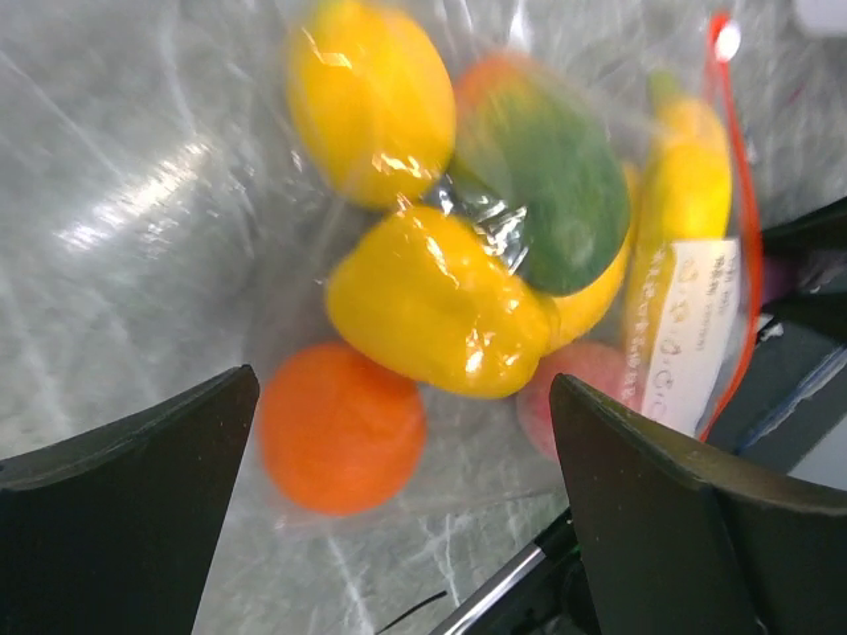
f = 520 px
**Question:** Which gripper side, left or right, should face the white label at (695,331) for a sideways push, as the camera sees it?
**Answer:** right

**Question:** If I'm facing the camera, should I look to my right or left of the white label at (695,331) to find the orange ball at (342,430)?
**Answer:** right

